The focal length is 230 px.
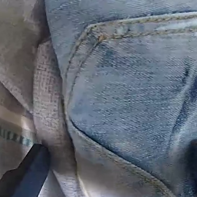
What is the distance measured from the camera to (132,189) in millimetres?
107

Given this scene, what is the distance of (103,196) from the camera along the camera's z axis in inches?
4.44

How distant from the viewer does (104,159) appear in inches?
4.45

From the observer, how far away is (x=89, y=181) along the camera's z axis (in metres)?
0.115
